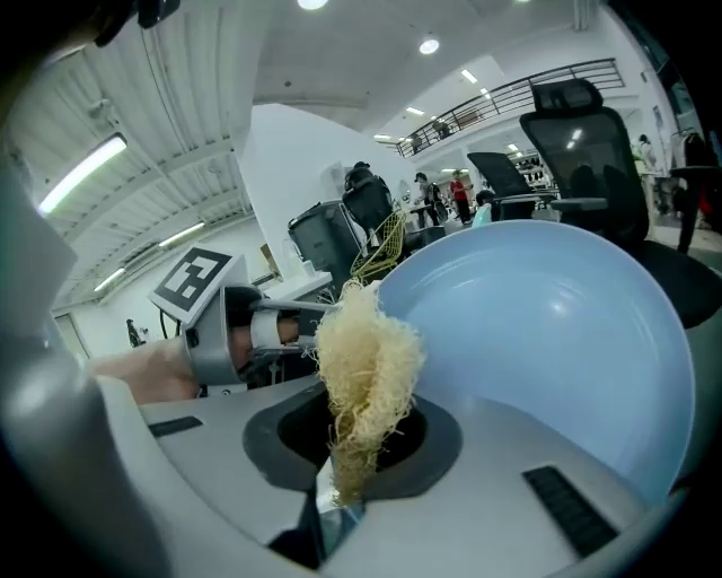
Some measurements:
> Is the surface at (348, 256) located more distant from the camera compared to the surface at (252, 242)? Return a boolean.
false
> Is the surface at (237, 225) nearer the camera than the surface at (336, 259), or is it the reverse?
the surface at (336, 259)
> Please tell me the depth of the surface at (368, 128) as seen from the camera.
4.6 metres
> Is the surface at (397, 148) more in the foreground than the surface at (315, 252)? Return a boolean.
false
